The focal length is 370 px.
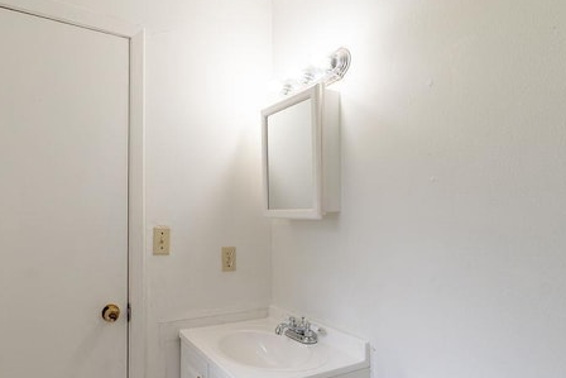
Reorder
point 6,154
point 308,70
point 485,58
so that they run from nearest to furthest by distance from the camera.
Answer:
point 485,58
point 6,154
point 308,70

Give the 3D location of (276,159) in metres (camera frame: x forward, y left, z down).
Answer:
(1.57, 0.04, -0.12)

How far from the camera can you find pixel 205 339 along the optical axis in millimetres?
1370

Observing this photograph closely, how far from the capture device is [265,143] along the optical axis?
160 centimetres

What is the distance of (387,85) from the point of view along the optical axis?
1.25m

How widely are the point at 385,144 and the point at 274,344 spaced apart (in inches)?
34.4

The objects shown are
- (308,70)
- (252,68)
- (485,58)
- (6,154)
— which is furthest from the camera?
(252,68)

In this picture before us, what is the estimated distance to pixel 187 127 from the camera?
61.9 inches

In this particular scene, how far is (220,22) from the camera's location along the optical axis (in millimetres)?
1708

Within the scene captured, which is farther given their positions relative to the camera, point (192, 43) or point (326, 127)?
point (192, 43)

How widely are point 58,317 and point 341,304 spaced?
1033mm

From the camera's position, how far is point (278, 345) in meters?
1.42

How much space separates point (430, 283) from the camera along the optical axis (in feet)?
3.51

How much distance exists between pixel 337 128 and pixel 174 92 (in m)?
0.71

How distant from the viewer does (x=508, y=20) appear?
96 centimetres

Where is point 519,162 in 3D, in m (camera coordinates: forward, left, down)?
(0.91, -0.55, -0.06)

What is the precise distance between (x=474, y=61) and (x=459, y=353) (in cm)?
77

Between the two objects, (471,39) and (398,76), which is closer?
(471,39)

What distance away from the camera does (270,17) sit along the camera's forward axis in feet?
6.15

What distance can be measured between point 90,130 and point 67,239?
0.42 m

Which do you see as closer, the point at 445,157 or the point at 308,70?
the point at 445,157

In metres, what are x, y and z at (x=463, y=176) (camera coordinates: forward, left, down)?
(1.02, -0.48, -0.03)

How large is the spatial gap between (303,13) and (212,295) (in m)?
1.30
